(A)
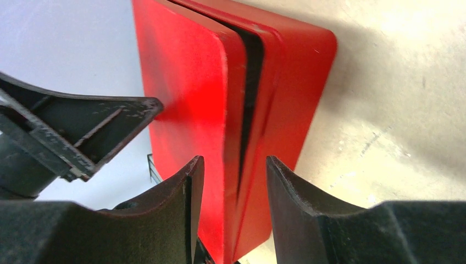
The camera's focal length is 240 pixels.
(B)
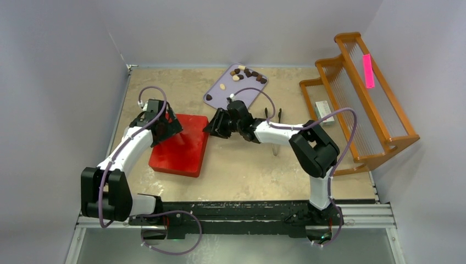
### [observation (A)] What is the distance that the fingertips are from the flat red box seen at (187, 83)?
The straight-line distance between the gripper tips and the flat red box seen at (187, 83) is 2.6 inches.

